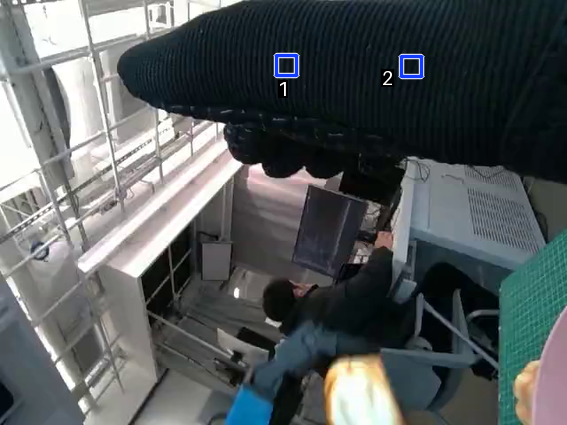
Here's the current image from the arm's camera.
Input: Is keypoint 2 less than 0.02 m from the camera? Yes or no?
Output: no
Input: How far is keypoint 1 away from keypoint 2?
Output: about 0.022 m
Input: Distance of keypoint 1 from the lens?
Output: about 0.067 m
